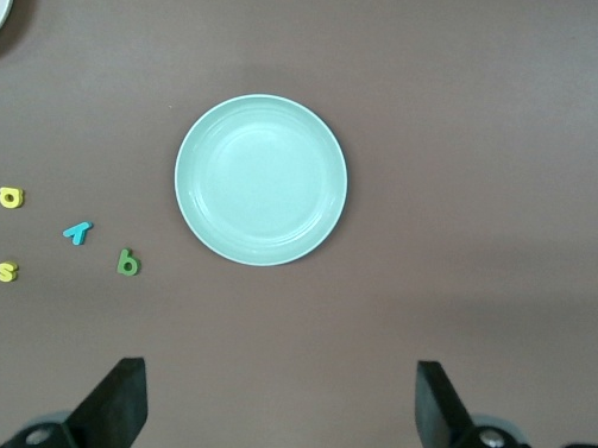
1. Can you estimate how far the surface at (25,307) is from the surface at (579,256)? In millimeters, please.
about 701 mm
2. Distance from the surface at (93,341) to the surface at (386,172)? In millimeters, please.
about 434 mm
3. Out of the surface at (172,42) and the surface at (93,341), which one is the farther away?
the surface at (93,341)
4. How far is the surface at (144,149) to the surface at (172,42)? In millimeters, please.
about 130 mm
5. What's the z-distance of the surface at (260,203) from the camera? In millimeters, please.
about 554 mm
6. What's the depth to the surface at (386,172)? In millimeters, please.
about 542 mm
